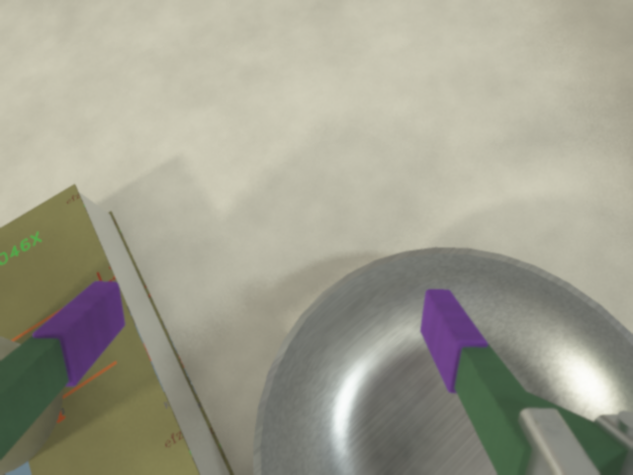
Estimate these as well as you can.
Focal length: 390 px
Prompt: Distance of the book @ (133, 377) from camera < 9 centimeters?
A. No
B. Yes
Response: A

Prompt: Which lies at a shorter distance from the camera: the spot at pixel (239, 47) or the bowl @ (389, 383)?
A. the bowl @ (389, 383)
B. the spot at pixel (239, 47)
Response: A

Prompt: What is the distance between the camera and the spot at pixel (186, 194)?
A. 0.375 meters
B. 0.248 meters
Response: B

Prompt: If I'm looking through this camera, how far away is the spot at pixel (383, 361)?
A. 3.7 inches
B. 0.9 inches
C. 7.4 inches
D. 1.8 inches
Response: C

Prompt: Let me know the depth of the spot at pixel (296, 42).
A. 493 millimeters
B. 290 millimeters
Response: B

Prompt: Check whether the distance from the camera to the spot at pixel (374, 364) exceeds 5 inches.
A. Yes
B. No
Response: A

